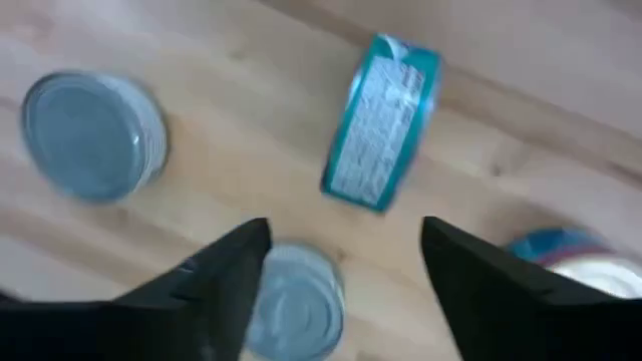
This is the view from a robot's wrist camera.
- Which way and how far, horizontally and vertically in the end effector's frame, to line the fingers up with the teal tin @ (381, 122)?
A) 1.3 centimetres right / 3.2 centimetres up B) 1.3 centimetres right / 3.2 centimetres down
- A
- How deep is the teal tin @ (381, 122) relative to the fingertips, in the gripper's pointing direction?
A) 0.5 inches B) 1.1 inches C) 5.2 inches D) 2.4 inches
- B
